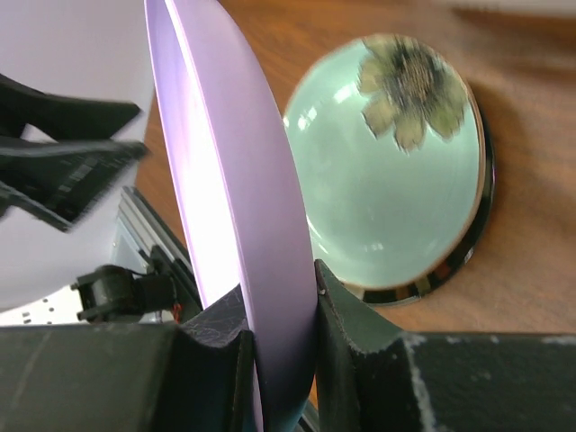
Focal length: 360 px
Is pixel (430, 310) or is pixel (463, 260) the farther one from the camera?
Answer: pixel (430, 310)
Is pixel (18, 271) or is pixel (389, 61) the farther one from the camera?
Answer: pixel (18, 271)
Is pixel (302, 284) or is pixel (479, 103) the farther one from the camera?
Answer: pixel (479, 103)
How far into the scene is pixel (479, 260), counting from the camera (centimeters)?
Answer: 28.1
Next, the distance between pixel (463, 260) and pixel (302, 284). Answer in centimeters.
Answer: 20.5
